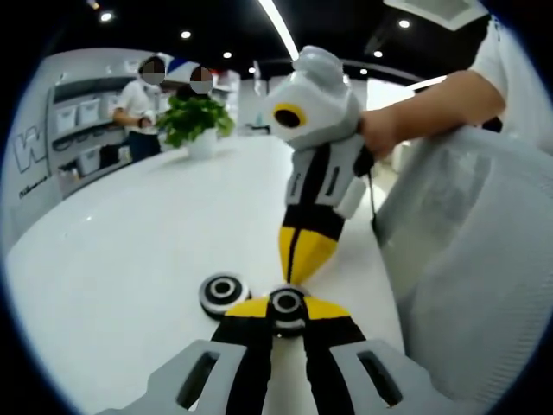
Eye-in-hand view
Input: What is the depth value of the surface at 215,328?
Output: 11.4 centimeters.
Input: Quick one: depth of the surface at 335,187?
Output: 13.3 centimeters.
Input: The surface at 149,186 closer than the surface at 432,207? Answer yes or no.
Output: No.
Input: Please report the distance between the lens and the surface at 352,188.
Output: 12.5 centimeters.
Input: Is the surface at 359,333 at a shallower depth than the surface at 378,125? Answer yes or no.
Output: Yes.
Input: How far is the surface at 352,188 to the surface at 378,125?
Output: 9.8 centimeters.
